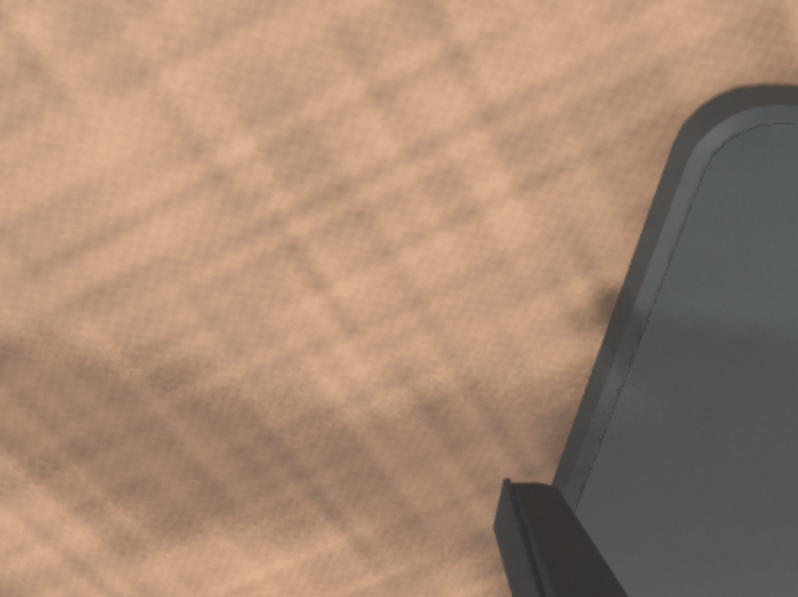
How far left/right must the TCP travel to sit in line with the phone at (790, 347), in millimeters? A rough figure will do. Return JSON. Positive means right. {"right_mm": 112}
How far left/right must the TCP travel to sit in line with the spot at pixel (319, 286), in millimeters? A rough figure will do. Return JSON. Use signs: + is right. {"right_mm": 38}
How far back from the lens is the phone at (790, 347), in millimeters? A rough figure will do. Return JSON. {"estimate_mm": 179}
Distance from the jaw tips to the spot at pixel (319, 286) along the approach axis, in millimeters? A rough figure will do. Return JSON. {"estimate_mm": 48}
